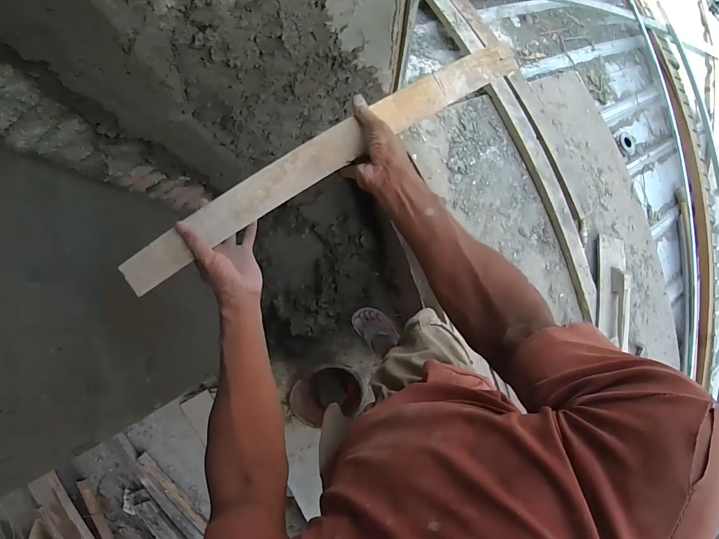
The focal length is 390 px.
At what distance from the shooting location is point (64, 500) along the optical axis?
1308 millimetres

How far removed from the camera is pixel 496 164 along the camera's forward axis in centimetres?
107.8

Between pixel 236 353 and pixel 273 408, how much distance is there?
8.3cm

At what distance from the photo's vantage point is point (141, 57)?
0.420m

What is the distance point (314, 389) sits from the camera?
1331 millimetres

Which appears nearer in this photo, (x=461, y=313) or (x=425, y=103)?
(x=461, y=313)

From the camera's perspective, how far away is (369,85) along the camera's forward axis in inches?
33.70

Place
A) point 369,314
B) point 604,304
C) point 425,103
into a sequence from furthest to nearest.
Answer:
point 369,314
point 604,304
point 425,103

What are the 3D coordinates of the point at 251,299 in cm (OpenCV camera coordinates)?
(-14.3, 4.0, 51.1)

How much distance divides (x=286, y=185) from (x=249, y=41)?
0.846ft

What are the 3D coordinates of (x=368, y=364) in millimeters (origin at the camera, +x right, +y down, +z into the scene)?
(40, 338, 1382)

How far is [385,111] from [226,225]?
273 millimetres

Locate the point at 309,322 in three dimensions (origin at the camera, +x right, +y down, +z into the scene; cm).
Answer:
(-16.8, 18.1, 132.3)

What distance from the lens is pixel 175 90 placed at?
54.7 cm

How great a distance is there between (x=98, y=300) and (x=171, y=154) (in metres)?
0.346

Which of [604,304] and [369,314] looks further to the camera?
[369,314]

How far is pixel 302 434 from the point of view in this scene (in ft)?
4.391

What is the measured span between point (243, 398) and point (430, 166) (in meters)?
0.819

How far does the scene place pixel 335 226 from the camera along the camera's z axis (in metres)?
1.346

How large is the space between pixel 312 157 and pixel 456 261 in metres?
0.237

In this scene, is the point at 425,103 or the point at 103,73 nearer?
the point at 103,73

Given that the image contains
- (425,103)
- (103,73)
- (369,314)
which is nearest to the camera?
(103,73)

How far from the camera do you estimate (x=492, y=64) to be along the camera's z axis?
55.5 cm
